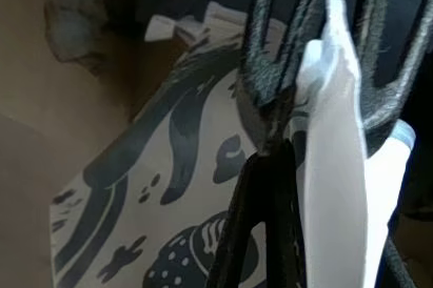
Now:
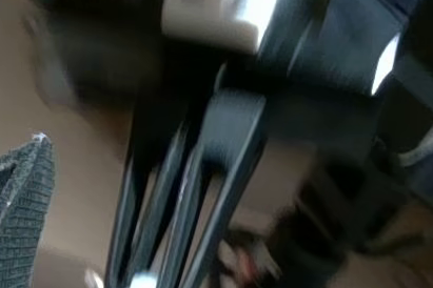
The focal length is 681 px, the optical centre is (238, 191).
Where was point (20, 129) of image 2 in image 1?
[27, 82]
